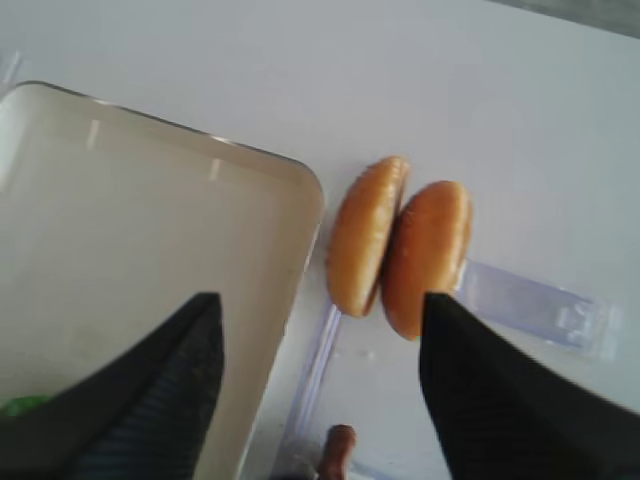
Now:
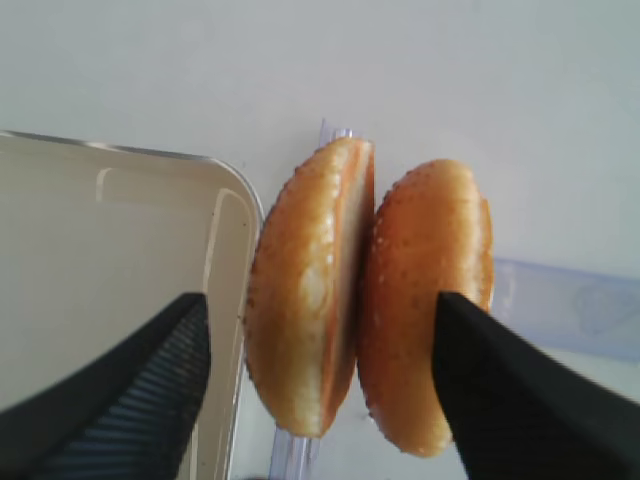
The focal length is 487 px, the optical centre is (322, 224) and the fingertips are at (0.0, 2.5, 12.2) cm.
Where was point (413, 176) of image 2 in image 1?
[428, 189]
